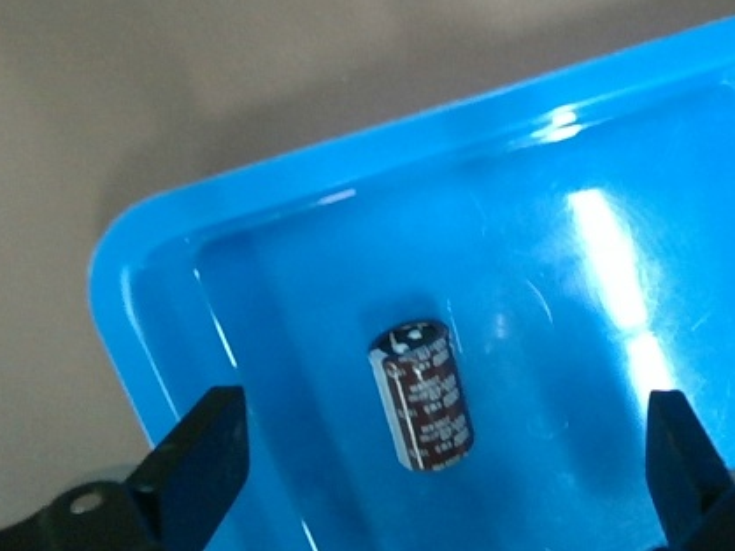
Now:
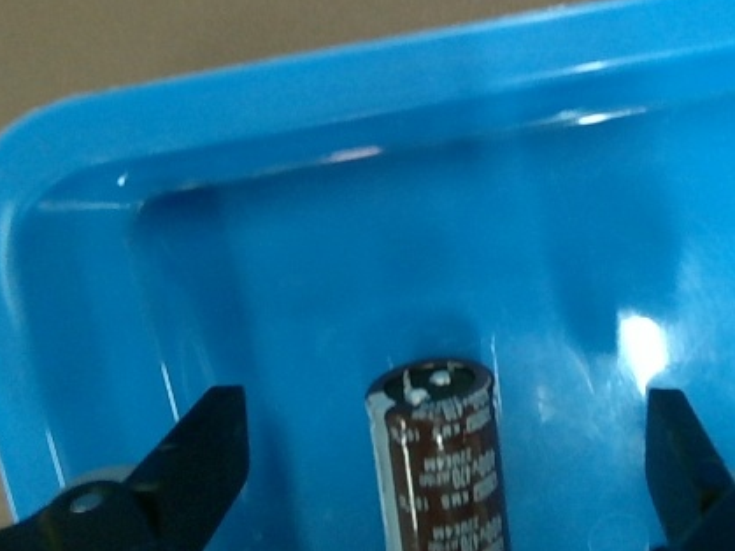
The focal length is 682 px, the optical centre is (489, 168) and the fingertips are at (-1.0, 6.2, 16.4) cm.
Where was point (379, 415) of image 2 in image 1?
[378, 363]
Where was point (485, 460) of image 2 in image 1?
[448, 381]
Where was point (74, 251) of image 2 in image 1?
[163, 287]
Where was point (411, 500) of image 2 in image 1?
[405, 412]
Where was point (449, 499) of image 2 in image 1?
[429, 407]
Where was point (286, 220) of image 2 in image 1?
[298, 244]
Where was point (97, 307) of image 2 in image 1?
[182, 319]
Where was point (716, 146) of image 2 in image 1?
[585, 159]
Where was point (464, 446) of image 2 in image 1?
[434, 374]
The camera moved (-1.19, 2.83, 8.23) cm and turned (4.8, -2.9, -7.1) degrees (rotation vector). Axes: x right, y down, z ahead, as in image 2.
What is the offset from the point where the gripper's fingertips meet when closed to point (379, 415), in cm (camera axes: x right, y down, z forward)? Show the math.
Same point in image 1: (378, 363)
Lens distortion: small
With the camera's turn undone = (378, 363) rotated by (-4.8, 2.9, 7.1) degrees = (383, 411)
Parallax in x = 383 - 379 = 4 px, too small to triangulate
Depth: about 15.0 cm
Right of the camera = (x - centre x) * depth / focal length = (379 - 489) * 15.0 / 682 = -2.4 cm
Down from the camera = (y - centre y) * depth / focal length = (415 - 168) * 15.0 / 682 = 5.4 cm
From the fingertips = (right, down, depth) - fingertips = (-2.4, 5.4, 15.0) - (-1.0, 6.2, 16.4) = (-1.4, -0.8, -1.4) cm
Between the fingers? yes
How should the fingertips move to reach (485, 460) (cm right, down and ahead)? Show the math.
Same point in image 1: (448, 381)
Lens distortion: small
With the camera's turn undone = (448, 381) rotated by (-4.8, 2.9, 7.1) degrees = (451, 440)
Parallax in x = 451 - 485 = -34 px
Pixels from centre = 451 - 489 = -38 px
Depth = (focal length * move right - pixels from centre * move ahead) / parallax = (682 * (-1.19) - (-38) * 8.23) / (-34) = (-811.58 - (-312.74)) / (-34) = -498.84 / (-34) = 14.7 cm
Right of the camera = (x - centre x) * depth / focal length = (485 - 489) * 14.7 / 682 = -0.1 cm
Down from the camera = (y - centre y) * depth / focal length = (460 - 168) * 14.7 / 682 = 6.3 cm
From the fingertips = (right, down, depth) - fingertips = (-0.1, 6.3, 14.7) - (-1.0, 6.2, 16.4) = (0.9, 0.1, -1.7) cm
Between the fingers? yes
